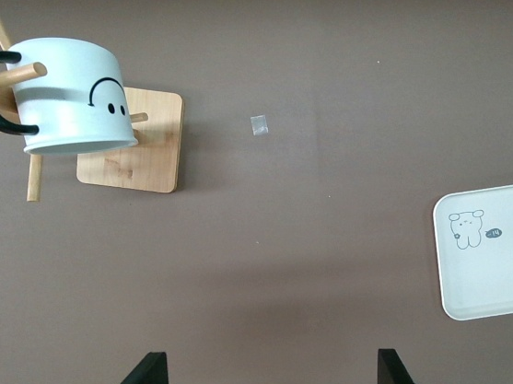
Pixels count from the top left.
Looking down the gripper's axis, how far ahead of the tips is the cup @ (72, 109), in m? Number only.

0.146

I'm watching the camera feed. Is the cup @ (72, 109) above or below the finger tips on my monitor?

Above.

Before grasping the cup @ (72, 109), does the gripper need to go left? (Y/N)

Y.

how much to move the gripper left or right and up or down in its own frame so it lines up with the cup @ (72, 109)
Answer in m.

left by 0.180 / up by 0.147

